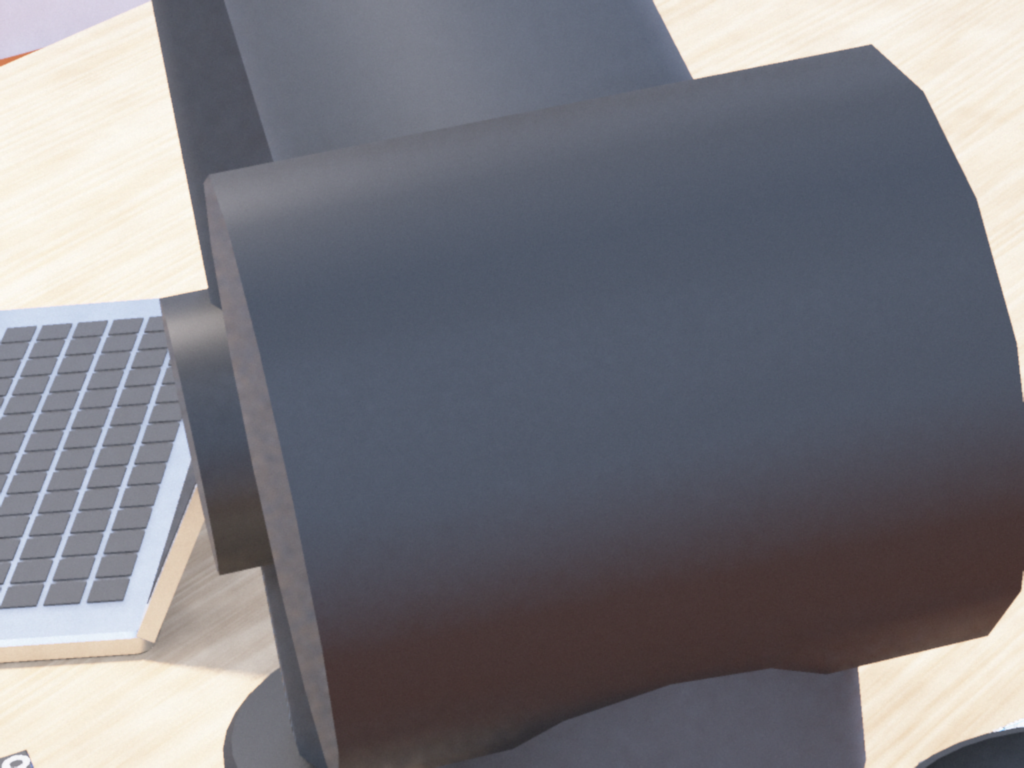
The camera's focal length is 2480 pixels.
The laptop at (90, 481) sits 1.151 m from the camera.
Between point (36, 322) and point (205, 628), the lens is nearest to point (205, 628).
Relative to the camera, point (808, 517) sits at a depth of 0.359 m.
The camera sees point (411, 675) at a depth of 0.357 m.
